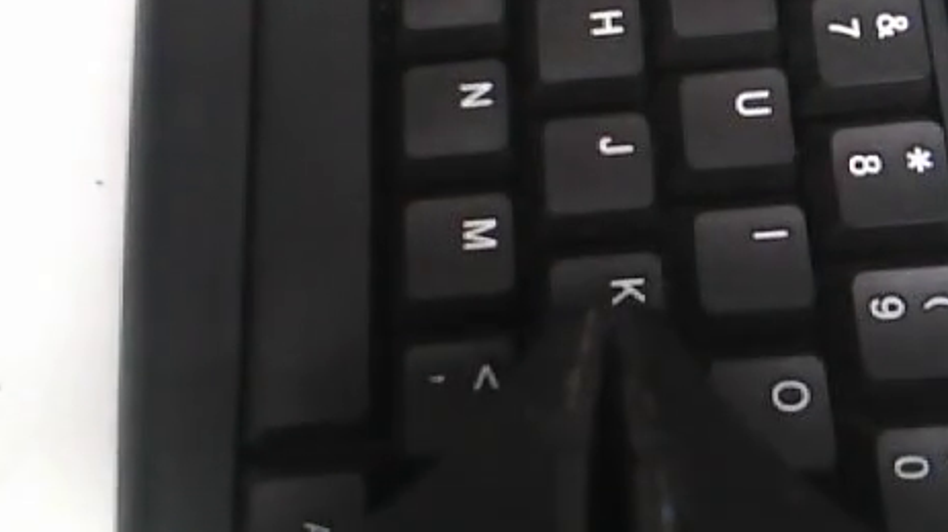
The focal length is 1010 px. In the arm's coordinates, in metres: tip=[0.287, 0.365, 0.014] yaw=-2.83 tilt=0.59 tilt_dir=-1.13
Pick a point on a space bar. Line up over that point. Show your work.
Space bar: at (312, 201)
Going straight down, the gripper lands at: (609, 433)
Error right in the picture ≈ -0.041 m
Error up in the picture ≈ 0.029 m
Picture right, in the arm's axes = (cos(yaw), sin(yaw)) = (cos(-2.83), sin(-2.83)) = (-0.952, -0.307)
Picture up, in the arm's axes = (-sin(yaw), cos(yaw)) = (0.307, -0.952)
Move = error right × picture right + error up × picture up = -0.041 × (-0.952, -0.307) + 0.029 × (0.307, -0.952) = (0.048, -0.015) m
Target = tip + move = (0.287, 0.365) + (0.048, -0.015) = (0.335, 0.350) m
Distance to move = √(0.048² + (-0.015)²) = 0.050 m
Lined up already (within 0.02 m)? 0.050 ≥ 0.02, so no
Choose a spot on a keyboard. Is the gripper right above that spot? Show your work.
Keyboard: at (725, 17)
Going straight down, the gripper lands at: (609, 433)
Error right in the picture ≈ 0.015 m
Error up in the picture ≈ 0.055 m
Picture right, in the arm's axes = (cos(yaw), sin(yaw)) = (cos(-2.83), sin(-2.83)) = (-0.952, -0.307)
Picture up, in the arm's axes = (-sin(yaw), cos(yaw)) = (0.307, -0.952)
Move = error right × picture right + error up × picture up = 0.015 × (-0.952, -0.307) + 0.055 × (0.307, -0.952) = (0.003, -0.057) m
Target = tip + move = (0.287, 0.365) + (0.003, -0.057) = (0.290, 0.308) m
Distance to move = √(0.003² + (-0.057)²) = 0.057 m
Lined up (within 0.02 m)? 0.057 ≥ 0.02, so no
